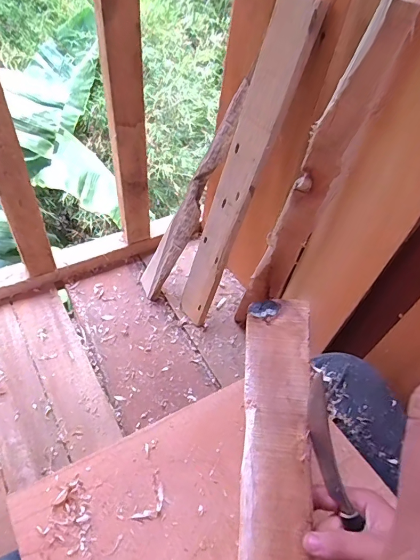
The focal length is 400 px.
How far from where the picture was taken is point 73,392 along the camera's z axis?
25.18 inches

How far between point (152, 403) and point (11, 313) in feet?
1.030

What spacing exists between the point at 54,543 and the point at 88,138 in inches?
99.44

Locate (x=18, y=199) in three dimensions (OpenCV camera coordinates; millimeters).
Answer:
(-299, -125, 594)

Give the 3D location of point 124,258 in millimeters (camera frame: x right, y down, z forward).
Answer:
(-182, -44, 819)

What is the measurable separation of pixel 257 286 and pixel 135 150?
1.002 feet

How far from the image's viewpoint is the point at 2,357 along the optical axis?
65.6 cm

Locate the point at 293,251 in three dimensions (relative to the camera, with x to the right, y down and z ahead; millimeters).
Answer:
(121, -42, 599)

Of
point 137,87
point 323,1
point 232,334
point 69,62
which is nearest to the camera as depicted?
point 323,1

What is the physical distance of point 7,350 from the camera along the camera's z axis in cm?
66.5

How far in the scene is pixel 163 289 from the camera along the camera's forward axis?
79.7 cm

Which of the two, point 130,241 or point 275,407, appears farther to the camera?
point 130,241

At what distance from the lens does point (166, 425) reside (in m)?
0.414

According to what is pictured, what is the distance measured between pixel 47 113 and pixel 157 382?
1.262 metres

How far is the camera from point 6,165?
1.806ft

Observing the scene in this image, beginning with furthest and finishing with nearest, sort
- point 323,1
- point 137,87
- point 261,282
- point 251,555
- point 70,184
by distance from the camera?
point 70,184, point 261,282, point 137,87, point 323,1, point 251,555

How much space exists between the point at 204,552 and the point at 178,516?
3.6cm

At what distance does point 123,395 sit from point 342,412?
35.0cm

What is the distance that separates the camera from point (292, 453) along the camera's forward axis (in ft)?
1.121

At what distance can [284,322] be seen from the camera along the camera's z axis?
393 millimetres

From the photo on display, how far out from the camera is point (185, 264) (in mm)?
831

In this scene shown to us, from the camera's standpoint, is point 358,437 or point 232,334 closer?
point 358,437

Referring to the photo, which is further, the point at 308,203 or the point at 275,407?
the point at 308,203
